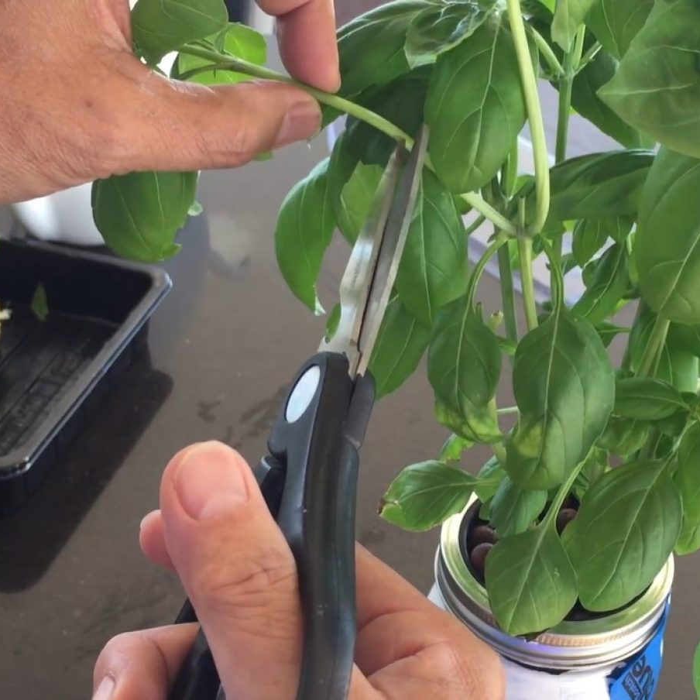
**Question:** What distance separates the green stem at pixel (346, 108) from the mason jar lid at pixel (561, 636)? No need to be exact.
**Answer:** 20 cm

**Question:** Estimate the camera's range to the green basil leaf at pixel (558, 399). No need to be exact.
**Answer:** 45 cm

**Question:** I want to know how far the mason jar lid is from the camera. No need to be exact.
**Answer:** 49 cm

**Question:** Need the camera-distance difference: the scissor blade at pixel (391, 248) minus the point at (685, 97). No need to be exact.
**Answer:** 11 cm

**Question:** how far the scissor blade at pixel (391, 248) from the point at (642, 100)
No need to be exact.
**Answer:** 13 cm

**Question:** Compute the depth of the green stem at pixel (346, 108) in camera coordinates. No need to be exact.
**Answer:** 44 cm

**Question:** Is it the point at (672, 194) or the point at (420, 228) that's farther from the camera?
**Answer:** The point at (420, 228)

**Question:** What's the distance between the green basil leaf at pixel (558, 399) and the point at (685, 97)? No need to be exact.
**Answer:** 13 cm

